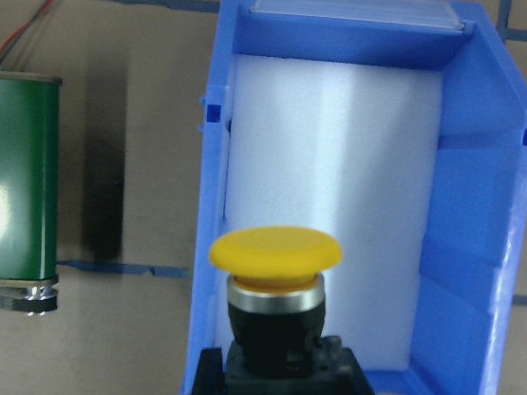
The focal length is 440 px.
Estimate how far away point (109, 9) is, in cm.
38.4
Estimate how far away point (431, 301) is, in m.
0.362
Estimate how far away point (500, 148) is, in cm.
28.9
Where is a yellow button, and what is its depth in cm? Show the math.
Pixel: (265, 257)
Edge pixels: (210, 257), (341, 257)
Size in pixels = 341 - 210 = 131 px
Actual size ≈ 4.4 cm
Distance = focal length * actual size / size in pixels = 440 * 4.4 / 131 = 14.8 cm
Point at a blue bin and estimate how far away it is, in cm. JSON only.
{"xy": [491, 111], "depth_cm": 30.0}
